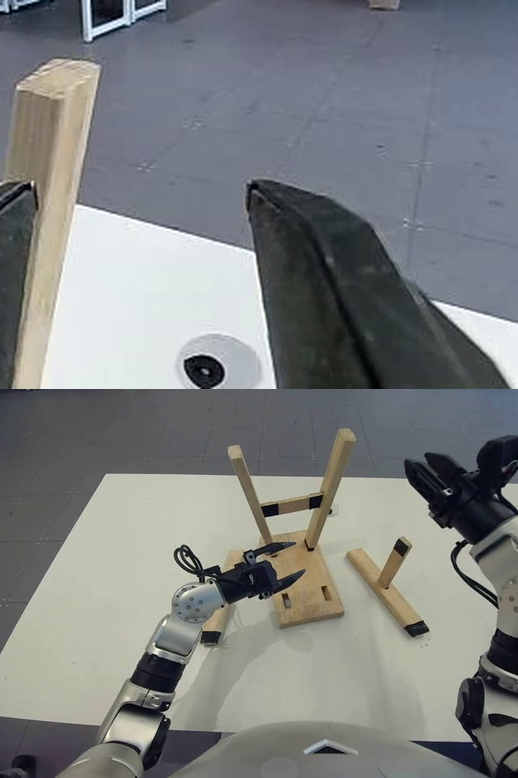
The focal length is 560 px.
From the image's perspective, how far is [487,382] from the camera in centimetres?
6.4

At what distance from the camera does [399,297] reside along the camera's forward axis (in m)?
0.069

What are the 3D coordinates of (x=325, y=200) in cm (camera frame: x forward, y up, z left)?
(8.5, -0.1, -0.9)

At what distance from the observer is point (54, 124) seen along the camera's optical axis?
138mm

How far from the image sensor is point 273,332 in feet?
0.294

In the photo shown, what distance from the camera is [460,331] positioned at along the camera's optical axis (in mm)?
68

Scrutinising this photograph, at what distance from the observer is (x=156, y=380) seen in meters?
0.376

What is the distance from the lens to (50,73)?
0.144 meters

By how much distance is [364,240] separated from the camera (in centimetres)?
7.7

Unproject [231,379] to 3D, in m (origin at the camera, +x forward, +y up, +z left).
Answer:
(0.386, -0.123, 0.020)

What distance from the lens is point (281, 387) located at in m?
0.089
